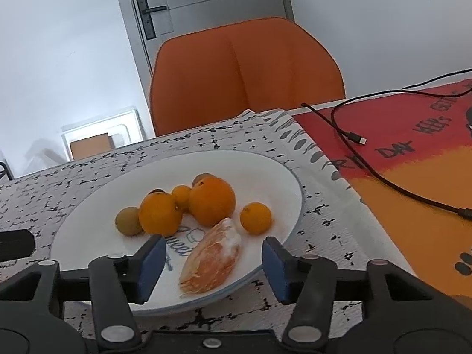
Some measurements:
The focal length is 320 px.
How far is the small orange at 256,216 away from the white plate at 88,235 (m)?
0.149m
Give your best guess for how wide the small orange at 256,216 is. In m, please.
0.025m
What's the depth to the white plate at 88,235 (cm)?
26.5cm
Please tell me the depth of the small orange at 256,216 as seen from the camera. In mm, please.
235mm
